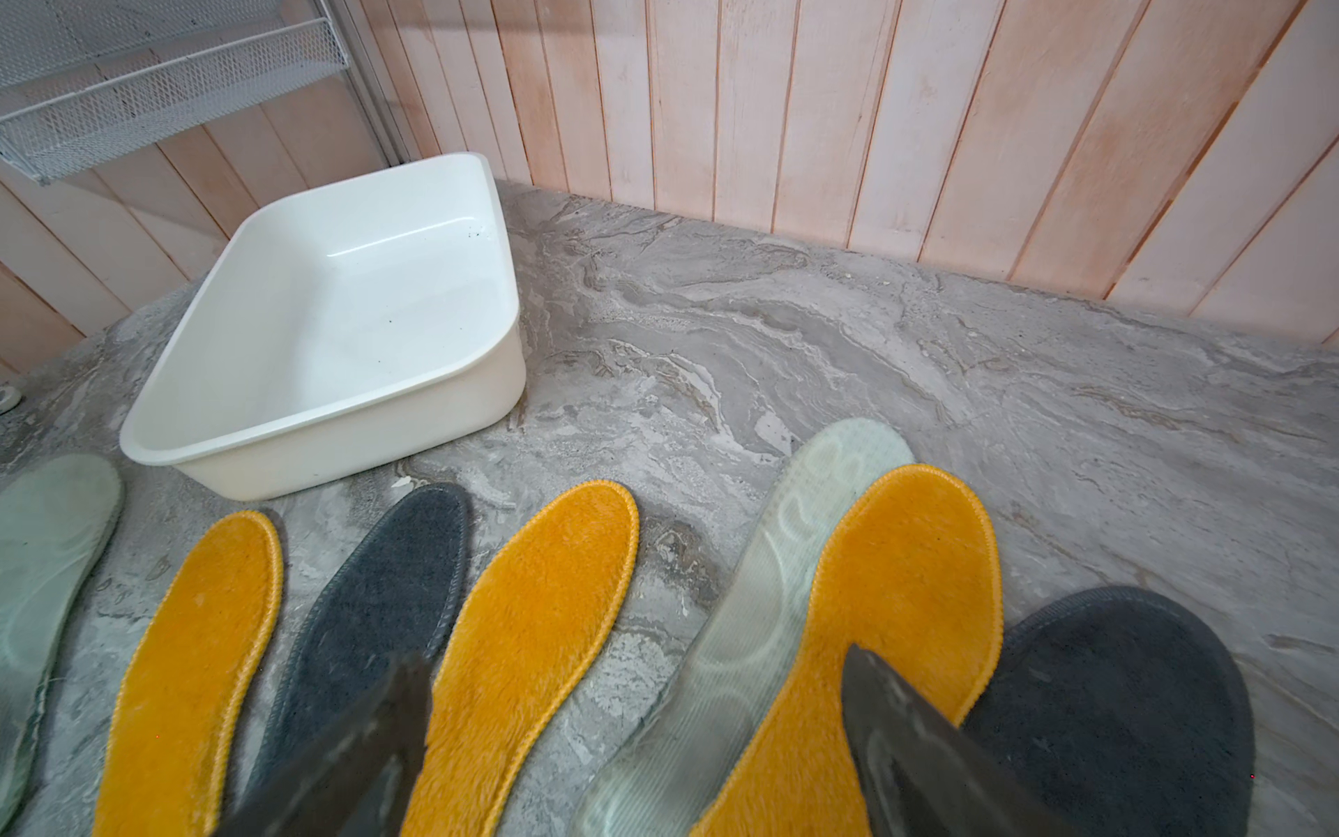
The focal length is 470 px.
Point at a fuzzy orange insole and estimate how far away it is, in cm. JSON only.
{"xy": [546, 597], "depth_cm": 25.0}
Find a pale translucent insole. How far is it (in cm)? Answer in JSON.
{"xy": [662, 777], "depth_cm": 20.2}
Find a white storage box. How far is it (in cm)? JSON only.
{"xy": [341, 353], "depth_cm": 41.5}
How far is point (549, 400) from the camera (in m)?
0.358
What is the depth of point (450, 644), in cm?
23.9
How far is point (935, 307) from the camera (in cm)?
37.0
